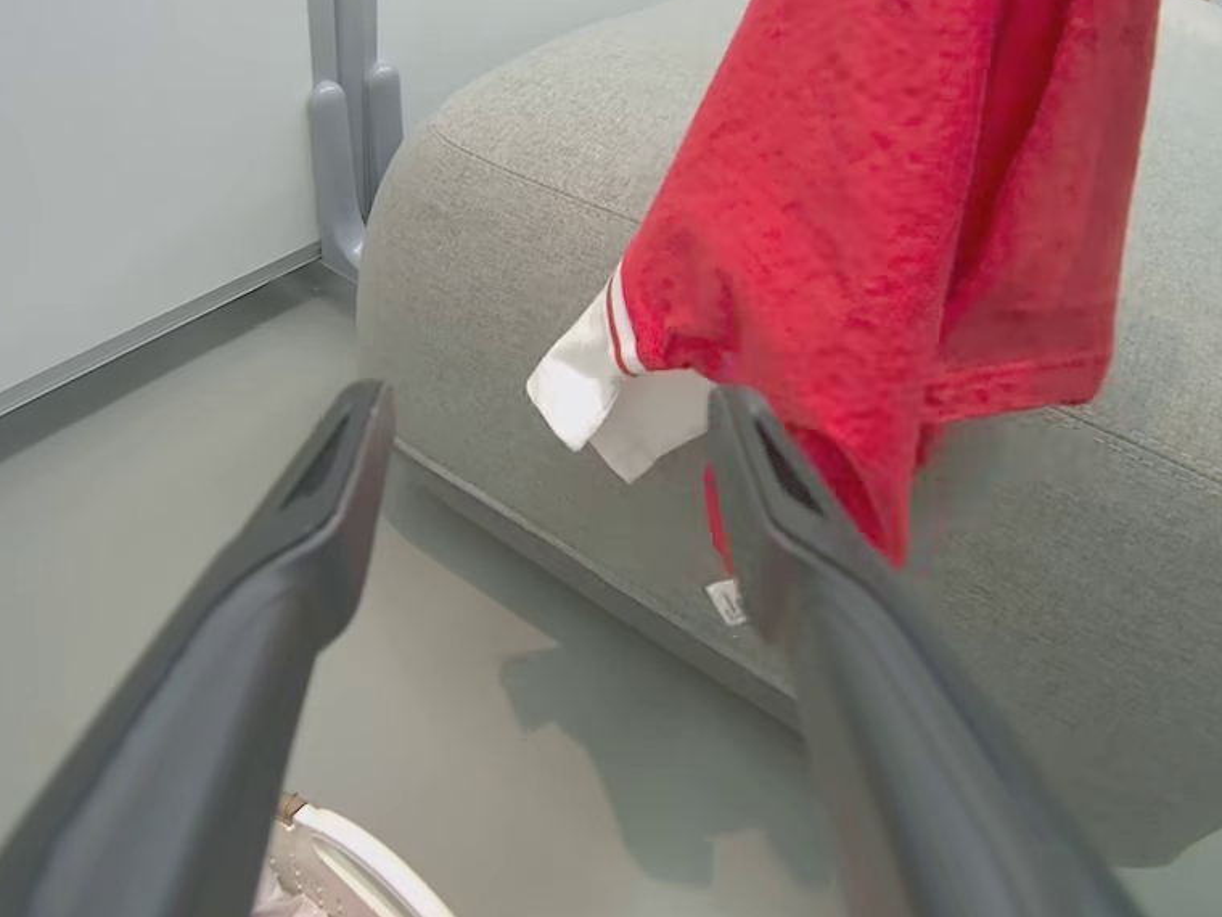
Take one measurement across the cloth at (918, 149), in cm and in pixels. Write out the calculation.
Real size ≈ 12.7 cm
Edge pixels: (720, 67), (1122, 235)
Size in pixels = sqrt((1122 - 720)^2 + (235 - 67)^2) = 436 px
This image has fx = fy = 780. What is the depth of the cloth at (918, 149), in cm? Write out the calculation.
Depth = focal length * real size / size in pixels = 780 * 12.7 / 436 = 22.7 cm
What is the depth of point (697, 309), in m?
0.271
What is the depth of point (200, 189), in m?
0.659
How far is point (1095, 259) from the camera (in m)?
0.224
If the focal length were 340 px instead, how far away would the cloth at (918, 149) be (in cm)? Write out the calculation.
Depth = focal length * real size / size in pixels = 340 * 12.7 / 436 = 9.9 cm
